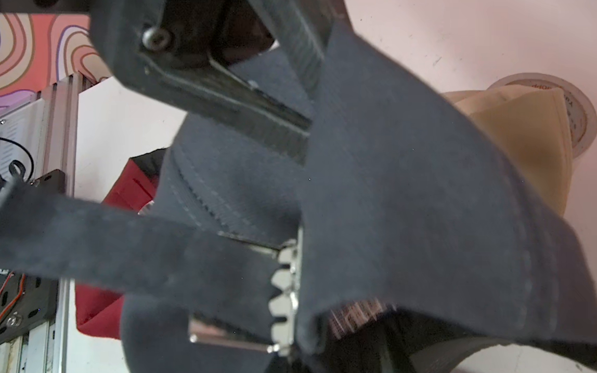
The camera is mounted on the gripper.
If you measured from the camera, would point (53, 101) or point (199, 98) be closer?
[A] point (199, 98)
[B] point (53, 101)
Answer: A
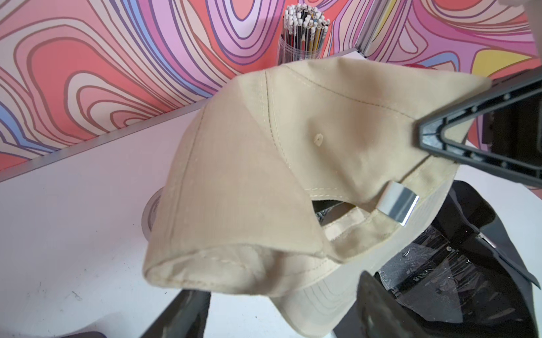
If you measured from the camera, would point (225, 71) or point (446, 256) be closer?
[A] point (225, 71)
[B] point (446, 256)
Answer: B
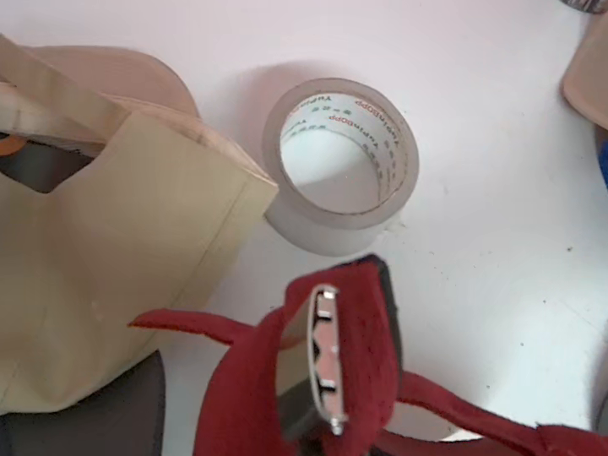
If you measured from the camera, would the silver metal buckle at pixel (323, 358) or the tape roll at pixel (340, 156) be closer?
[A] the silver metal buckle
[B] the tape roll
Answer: A
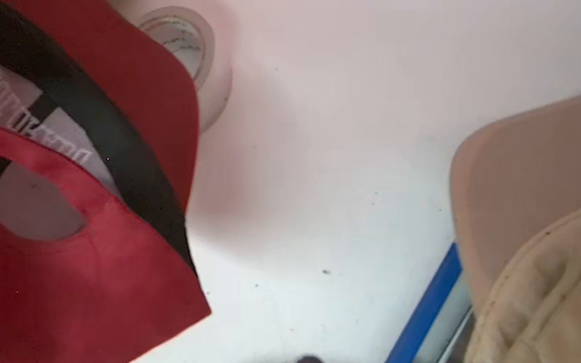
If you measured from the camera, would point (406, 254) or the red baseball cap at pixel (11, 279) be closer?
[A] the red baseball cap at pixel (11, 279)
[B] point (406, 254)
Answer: A
